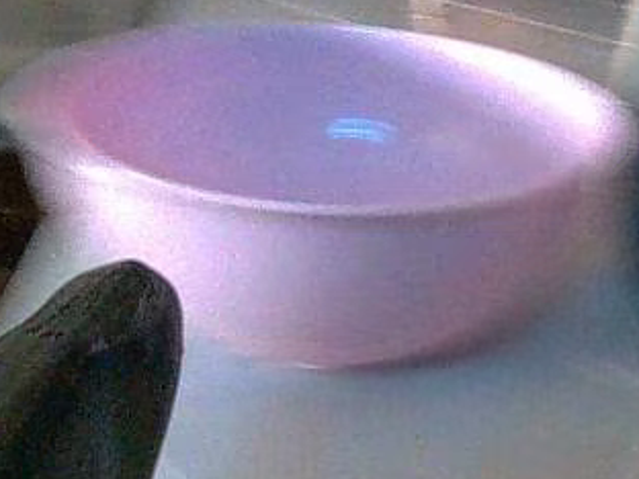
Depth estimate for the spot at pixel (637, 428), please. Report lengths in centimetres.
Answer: Approximately 19 centimetres
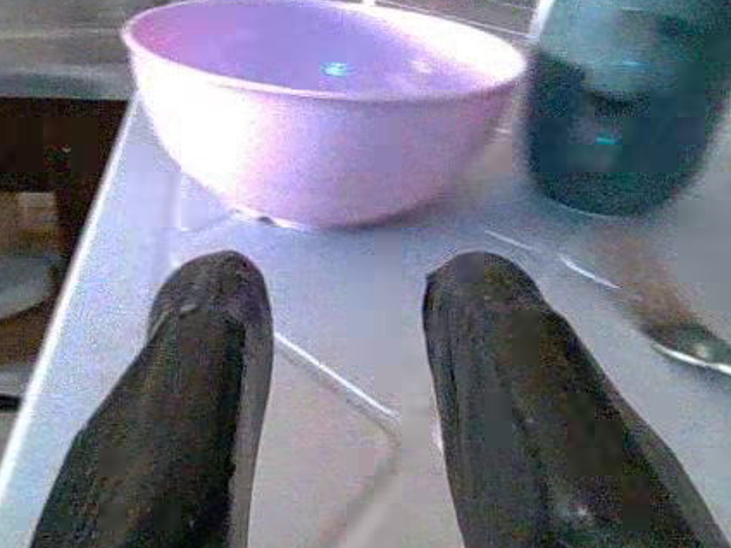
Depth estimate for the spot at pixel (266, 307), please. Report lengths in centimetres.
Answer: Approximately 10 centimetres
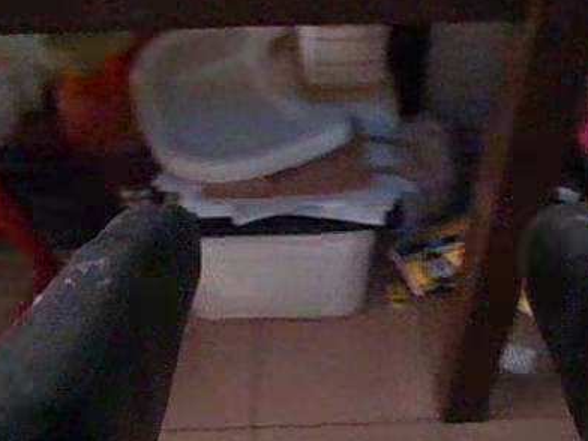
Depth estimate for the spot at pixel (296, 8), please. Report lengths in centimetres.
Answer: Approximately 45 centimetres
